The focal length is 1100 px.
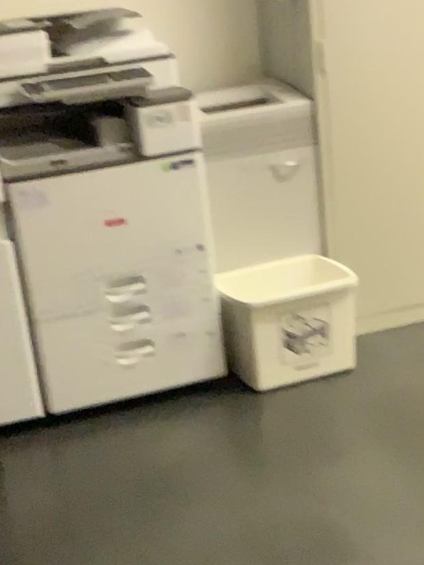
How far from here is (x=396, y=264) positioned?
3.75 metres

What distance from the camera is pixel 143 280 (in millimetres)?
3309

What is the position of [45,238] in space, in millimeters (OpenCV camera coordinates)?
(-475, -123, 3186)

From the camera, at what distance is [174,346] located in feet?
11.2

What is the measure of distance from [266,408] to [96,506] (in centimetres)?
69

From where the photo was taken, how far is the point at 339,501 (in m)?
2.77

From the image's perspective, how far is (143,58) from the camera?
339 centimetres

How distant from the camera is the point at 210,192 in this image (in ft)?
11.1

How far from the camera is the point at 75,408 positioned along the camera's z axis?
11.0 feet

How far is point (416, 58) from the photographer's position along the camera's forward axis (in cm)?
358

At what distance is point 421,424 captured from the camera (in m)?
3.11

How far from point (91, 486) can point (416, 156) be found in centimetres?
155

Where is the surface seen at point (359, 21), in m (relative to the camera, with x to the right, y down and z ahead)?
(0.46, -0.80, 3.48)

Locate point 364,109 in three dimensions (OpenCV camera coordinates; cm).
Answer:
(49, -55, 356)
